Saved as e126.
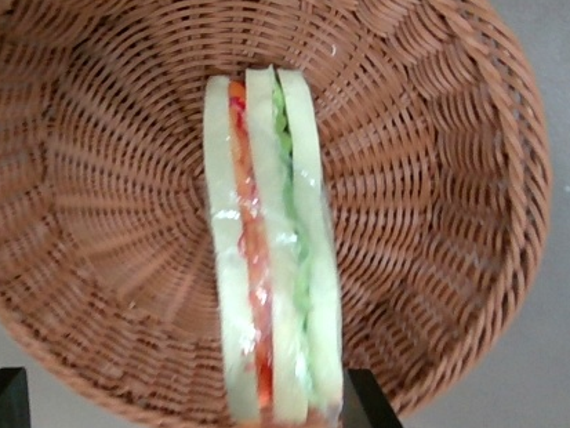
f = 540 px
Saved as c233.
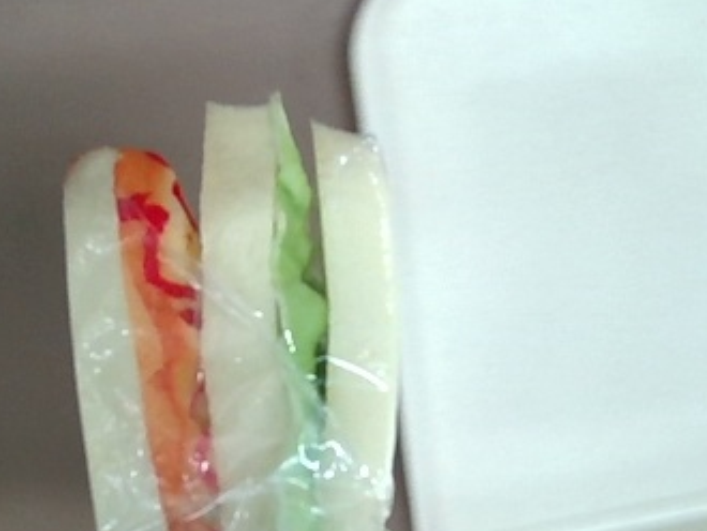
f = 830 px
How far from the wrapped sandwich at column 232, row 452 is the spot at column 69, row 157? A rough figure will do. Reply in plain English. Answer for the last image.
approx 23 cm

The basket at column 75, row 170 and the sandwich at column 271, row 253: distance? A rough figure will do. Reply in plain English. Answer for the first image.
They're about 14 cm apart.

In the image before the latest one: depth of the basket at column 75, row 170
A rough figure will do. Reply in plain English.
Roughly 29 cm from the viewpoint.

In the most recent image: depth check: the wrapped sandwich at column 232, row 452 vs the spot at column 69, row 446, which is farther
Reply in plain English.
The spot at column 69, row 446 lies farther out.

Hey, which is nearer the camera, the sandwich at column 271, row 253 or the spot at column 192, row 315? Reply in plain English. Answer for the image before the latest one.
The sandwich at column 271, row 253, it seems.

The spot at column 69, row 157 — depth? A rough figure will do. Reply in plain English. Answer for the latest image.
It's about 30 cm away.

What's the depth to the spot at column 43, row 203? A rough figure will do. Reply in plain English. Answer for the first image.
About 30 cm.

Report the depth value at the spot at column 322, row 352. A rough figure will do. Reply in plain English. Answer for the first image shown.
Around 22 cm.

